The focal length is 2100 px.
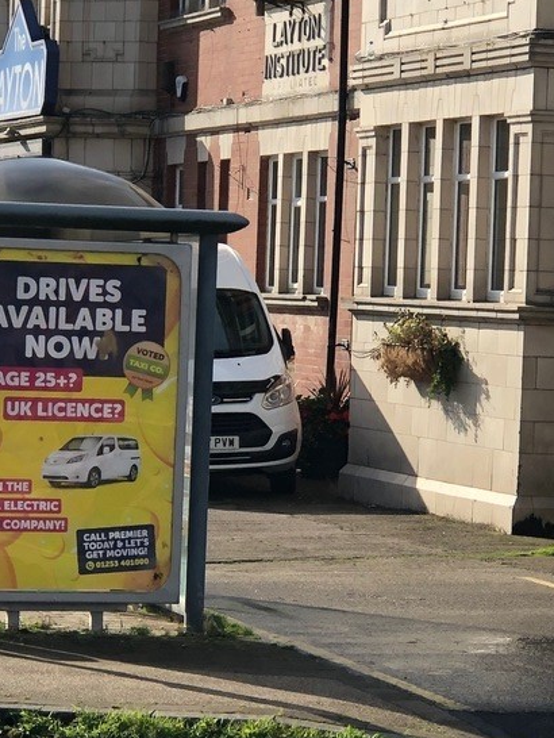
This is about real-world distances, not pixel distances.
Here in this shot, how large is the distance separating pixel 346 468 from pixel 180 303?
1090 centimetres

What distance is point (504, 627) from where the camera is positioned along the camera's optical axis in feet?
42.6

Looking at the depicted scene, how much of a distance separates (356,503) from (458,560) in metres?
4.97

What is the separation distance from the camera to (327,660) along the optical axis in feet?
37.6

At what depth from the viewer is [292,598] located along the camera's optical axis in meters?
14.2

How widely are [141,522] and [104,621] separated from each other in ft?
3.56

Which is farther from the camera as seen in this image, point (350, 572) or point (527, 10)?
point (527, 10)

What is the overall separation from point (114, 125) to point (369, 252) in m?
10.6

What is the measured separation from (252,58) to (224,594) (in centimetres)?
1508

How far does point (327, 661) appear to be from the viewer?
11.4 meters

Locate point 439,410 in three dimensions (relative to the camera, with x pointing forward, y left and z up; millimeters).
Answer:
(20255, -1574, -398)

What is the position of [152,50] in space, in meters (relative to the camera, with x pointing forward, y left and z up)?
(31.67, 1.87, 4.76)

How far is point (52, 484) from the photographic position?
11472 mm

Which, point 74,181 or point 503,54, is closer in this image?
point 74,181

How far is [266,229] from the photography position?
92.0ft

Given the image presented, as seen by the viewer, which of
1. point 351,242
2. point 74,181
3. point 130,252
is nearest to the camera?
point 130,252

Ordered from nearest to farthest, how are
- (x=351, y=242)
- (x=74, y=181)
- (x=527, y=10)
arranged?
(x=74, y=181)
(x=527, y=10)
(x=351, y=242)

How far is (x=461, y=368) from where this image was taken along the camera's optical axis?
19.9 metres

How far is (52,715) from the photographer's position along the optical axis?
9.48 metres

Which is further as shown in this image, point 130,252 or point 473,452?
point 473,452

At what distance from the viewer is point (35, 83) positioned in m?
32.0

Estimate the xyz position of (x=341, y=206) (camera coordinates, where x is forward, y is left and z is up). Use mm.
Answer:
(25427, -776, 1964)

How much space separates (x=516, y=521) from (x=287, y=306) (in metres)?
8.73
